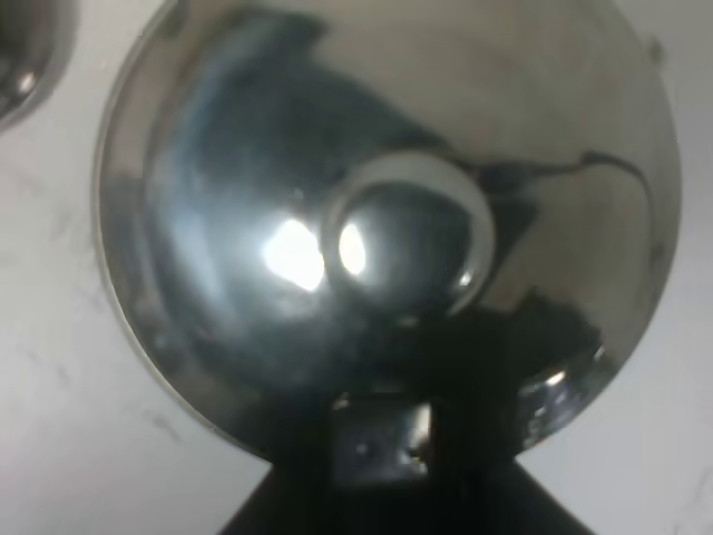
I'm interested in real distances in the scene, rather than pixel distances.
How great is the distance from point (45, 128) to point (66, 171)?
18mm

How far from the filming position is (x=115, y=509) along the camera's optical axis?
0.282m

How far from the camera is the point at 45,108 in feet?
0.859

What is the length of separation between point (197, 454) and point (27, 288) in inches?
3.77

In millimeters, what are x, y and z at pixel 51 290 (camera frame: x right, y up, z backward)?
(-121, -8, -270)

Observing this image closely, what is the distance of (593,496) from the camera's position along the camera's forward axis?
0.298 meters

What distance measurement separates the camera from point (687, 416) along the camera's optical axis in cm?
29.8

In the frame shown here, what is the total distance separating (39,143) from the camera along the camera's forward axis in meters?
0.263

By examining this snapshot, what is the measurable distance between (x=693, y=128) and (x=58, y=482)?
0.301 metres

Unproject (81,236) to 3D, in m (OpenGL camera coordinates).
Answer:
(-0.108, 0.013, -0.268)

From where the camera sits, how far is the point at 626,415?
11.63 inches

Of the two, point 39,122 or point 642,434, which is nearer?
point 39,122

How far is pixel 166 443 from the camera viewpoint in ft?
0.921

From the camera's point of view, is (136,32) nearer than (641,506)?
Yes

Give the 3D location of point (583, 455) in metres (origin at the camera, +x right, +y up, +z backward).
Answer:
(0.100, -0.080, -0.296)

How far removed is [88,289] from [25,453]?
72 mm

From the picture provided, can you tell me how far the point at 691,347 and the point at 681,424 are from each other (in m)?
0.034

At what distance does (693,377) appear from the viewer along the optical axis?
296 millimetres

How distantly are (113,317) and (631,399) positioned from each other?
0.728 ft

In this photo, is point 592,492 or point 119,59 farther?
point 592,492

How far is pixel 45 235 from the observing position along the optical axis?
0.267 meters
